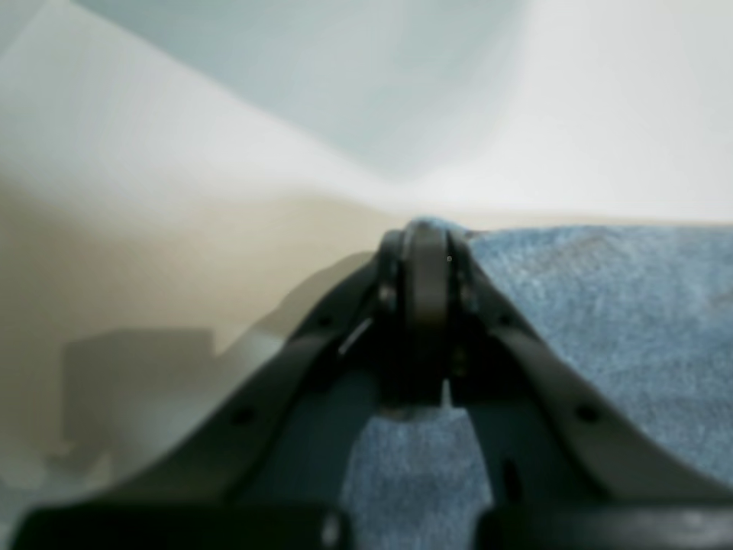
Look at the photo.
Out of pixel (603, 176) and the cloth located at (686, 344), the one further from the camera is pixel (603, 176).
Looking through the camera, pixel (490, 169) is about 0.160m away.
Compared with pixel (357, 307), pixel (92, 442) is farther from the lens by 0.071m.
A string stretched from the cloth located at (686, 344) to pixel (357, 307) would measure 0.122m.
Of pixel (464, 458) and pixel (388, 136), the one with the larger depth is pixel (388, 136).
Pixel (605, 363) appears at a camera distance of 0.133m.
